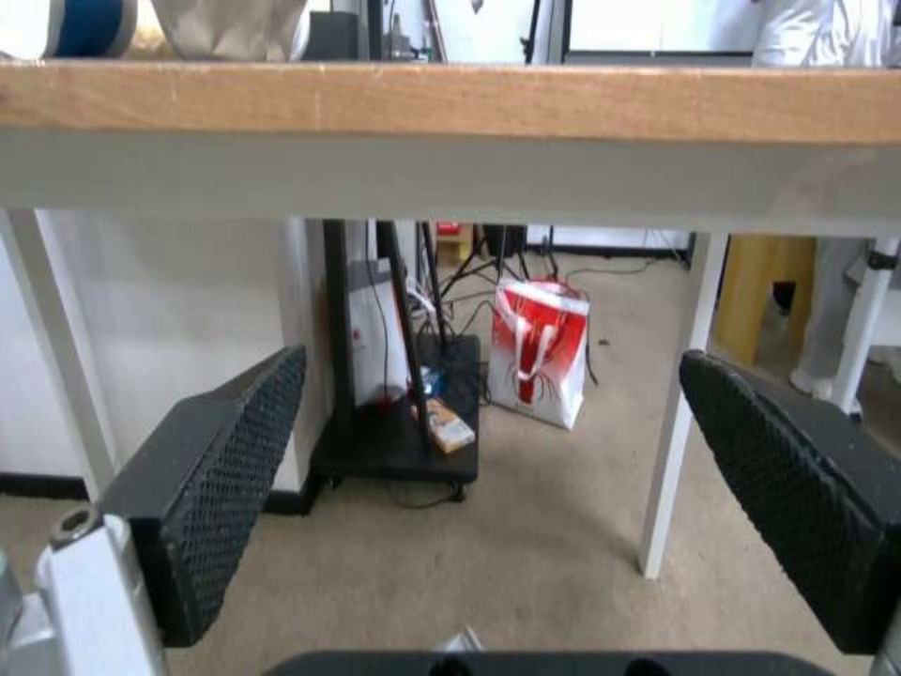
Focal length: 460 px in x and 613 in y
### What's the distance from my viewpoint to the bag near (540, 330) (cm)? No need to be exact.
133

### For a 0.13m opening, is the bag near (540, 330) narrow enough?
no

